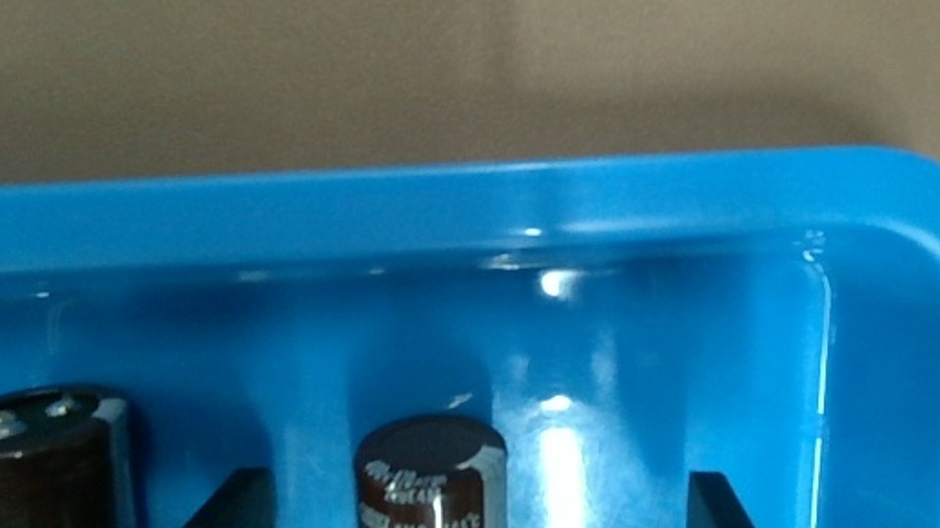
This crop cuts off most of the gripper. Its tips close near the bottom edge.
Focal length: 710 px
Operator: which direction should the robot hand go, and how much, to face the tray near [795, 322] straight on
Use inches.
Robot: 2.8 inches to the right, 1.8 inches up
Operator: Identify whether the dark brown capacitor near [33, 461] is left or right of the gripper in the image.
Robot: left
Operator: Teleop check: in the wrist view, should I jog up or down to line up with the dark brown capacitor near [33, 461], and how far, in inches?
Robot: 1.1 inches up
